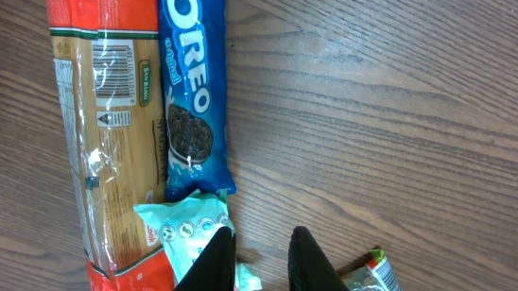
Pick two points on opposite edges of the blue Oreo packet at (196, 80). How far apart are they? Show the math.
Physical size ≈ 4.5 cm
Edges: (162, 82), (225, 80)
Size in the image = √((225 - 162)² + (82 - 80)²) = 63 px
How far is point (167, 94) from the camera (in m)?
0.223
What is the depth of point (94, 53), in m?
0.196
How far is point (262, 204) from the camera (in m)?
0.284
